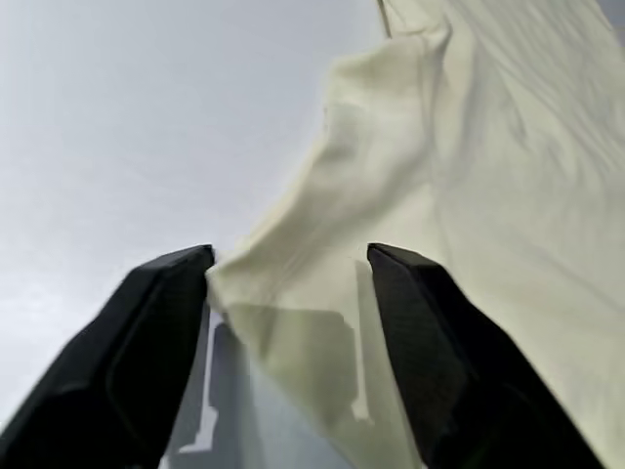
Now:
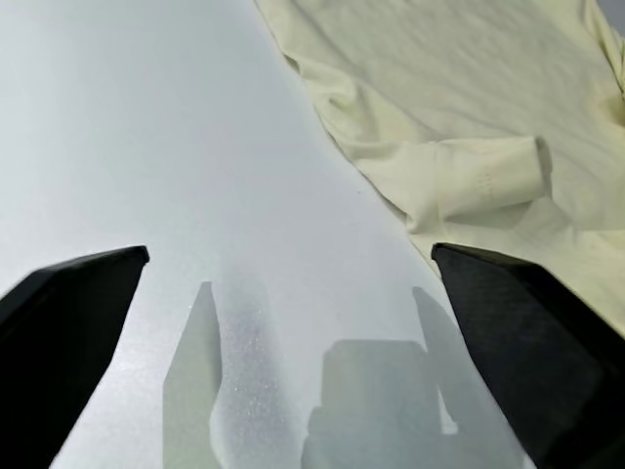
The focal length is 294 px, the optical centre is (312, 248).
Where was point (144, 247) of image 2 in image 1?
on the gripper
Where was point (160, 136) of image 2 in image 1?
out of view
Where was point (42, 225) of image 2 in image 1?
out of view
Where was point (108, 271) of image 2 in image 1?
on the gripper
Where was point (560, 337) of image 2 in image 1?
on the gripper
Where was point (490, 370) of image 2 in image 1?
on the gripper
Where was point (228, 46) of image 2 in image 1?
out of view
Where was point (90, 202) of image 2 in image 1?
out of view
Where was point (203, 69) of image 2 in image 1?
out of view
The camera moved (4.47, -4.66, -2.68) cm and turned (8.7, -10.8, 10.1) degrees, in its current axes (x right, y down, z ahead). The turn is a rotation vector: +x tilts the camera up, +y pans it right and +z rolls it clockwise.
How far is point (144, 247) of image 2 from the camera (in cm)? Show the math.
Match in image 1: it moves with the camera, so can't triangulate
Depth by eye ~ 10.0 cm
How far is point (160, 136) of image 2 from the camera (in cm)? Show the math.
Match in image 1: out of view, so can't triangulate
Depth by eye ~ 16.7 cm
